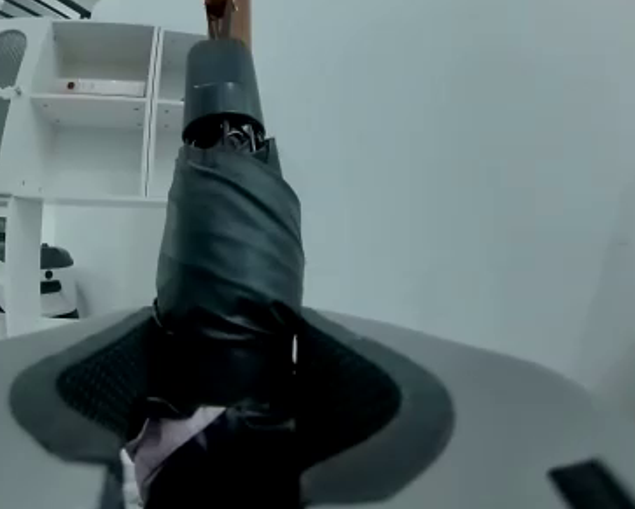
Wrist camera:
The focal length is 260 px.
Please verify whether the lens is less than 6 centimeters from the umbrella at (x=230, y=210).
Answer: no
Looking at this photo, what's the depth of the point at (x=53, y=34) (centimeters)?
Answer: 36.6 centimeters
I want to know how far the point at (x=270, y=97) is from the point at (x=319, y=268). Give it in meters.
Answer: 0.656 meters
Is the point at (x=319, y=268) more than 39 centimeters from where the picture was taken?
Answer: yes
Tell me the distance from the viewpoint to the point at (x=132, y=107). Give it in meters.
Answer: 0.589 meters
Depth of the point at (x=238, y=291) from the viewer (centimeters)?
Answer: 9.3 centimeters
